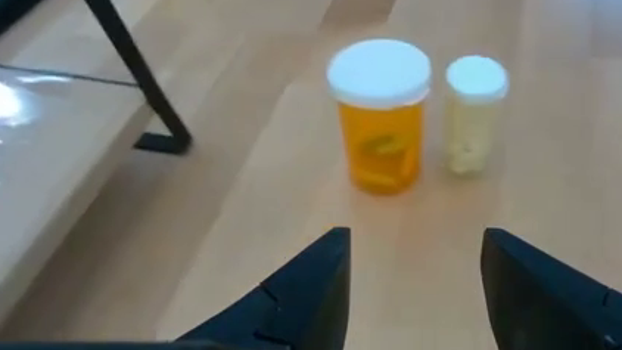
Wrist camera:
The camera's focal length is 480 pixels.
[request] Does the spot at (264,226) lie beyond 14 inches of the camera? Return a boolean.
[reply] False
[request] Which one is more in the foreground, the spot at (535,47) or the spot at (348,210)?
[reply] spot at (348,210)
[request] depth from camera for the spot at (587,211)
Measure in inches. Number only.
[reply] 8.7
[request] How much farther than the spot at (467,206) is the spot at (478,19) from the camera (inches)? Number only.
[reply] 3.6
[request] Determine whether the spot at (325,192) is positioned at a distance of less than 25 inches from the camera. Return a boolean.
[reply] True
